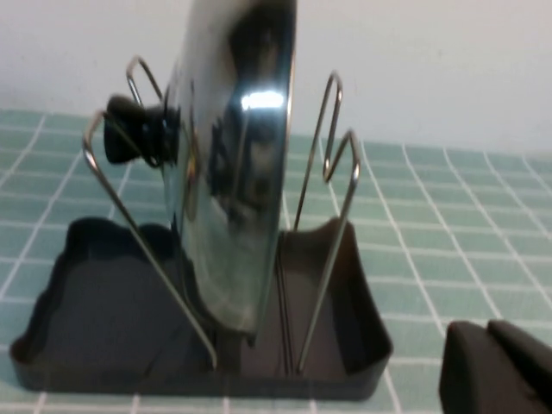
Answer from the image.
estimated depth of the lid located at [237, 172]: 0.188m.
estimated depth of the surface at [338, 328]: 0.366m.
estimated depth of the rack located at [104, 285]: 0.369m.
estimated depth of the surface at [51, 131]: 0.541m.
